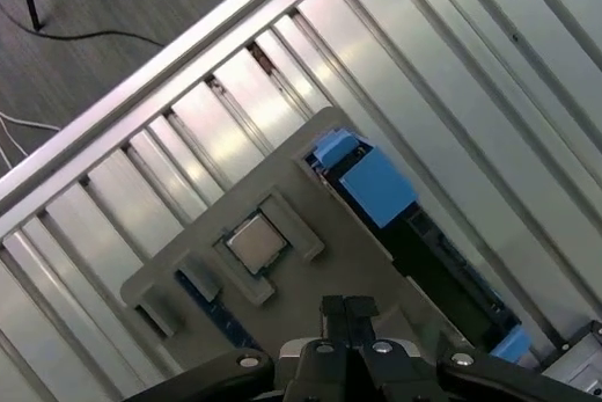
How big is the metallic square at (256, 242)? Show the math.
True size ≈ 3.3 cm
Endpoints: (241, 225), (272, 261)
Apparent size = √((272 − 241)² + (261 − 225)²) = 48 px
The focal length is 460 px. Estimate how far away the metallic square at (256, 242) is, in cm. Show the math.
Depth = focal length × true size ÷ apparent size = 460 × 3.3 ÷ 48 = 31.6 cm
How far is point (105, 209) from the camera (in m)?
0.343
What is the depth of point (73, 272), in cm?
33.8
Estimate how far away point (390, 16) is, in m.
0.347
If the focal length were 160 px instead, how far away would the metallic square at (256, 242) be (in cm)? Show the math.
Depth = focal length × true size ÷ apparent size = 160 × 3.3 ÷ 48 = 11.0 cm
